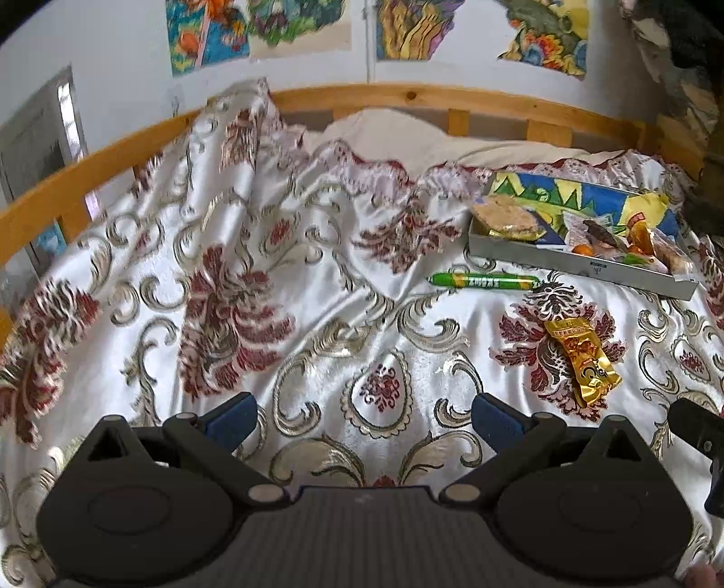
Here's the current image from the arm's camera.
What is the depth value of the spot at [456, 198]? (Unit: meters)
Approx. 0.545 metres
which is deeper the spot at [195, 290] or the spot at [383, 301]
The spot at [383, 301]
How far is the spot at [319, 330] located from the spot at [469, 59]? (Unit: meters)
Approx. 0.724 metres
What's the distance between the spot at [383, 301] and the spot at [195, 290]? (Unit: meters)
Approx. 0.179 metres
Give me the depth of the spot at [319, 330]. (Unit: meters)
Approx. 0.299 metres
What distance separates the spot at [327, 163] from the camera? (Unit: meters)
Approx. 0.539 metres
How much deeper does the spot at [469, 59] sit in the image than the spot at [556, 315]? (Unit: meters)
Approx. 0.257 metres
